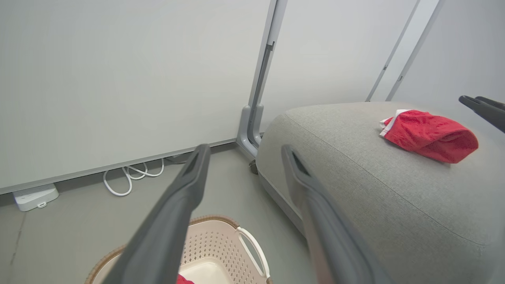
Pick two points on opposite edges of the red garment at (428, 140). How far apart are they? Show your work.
Actual span ≈ 9.5 cm
Edges: (424, 155), (437, 115)
Span in the image = √((437 - 424)² + (155 - 115)²) = 42 px
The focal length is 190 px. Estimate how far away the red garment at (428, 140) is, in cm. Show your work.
Depth = focal length · actual span / span in the image = 190 · 9.5 / 42 = 43.0 cm
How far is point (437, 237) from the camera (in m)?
0.30
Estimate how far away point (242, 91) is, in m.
0.77
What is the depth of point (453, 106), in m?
1.08
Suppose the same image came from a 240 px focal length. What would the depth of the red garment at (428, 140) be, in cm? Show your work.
Depth = focal length · actual span / span in the image = 240 · 9.5 / 42 = 54.3 cm
